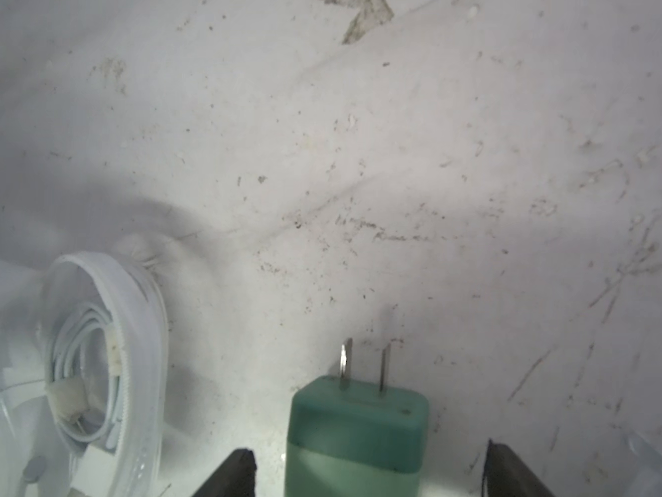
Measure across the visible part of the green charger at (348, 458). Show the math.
True size: about 4.1 cm
Edges: (286, 450), (421, 468)
Size in the image = sqrt((421 - 286)^2 + (468 - 450)^2) = 136 px
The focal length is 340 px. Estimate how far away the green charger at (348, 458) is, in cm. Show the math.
Depth = focal length * true size / size in the image = 340 * 4.1 / 136 = 10.2 cm
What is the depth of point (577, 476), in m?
0.10
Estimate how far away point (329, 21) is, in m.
0.13
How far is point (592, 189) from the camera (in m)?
0.11
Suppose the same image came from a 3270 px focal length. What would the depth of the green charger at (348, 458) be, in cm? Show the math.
Depth = focal length * true size / size in the image = 3270 * 4.1 / 136 = 98.6 cm
